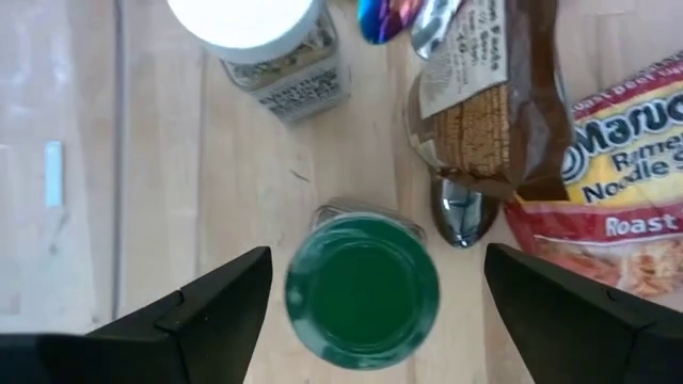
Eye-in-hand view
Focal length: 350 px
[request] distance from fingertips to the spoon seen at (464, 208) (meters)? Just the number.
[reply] 0.087
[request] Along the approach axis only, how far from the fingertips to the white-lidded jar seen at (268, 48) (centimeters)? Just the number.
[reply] 1.0
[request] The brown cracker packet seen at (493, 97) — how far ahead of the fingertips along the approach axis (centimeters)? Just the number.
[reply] 0.8
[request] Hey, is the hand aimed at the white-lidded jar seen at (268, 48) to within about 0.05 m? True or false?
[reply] False
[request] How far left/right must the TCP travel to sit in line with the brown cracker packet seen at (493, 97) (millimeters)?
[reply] right 34
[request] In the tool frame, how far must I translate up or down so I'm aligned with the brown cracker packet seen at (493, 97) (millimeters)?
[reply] up 48
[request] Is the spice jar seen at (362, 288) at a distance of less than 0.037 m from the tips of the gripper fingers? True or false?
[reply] True
